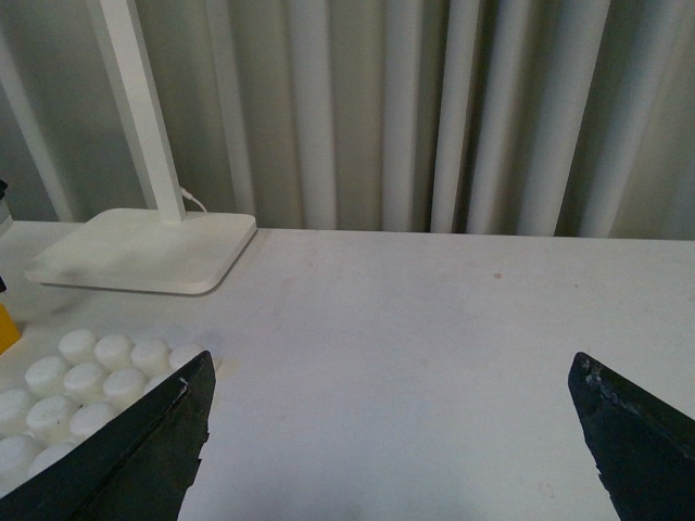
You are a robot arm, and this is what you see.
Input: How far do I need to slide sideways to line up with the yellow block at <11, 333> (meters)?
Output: 0.293 meters left
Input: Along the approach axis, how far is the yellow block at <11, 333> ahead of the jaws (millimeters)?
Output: 207 millimeters
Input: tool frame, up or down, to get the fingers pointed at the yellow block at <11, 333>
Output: down
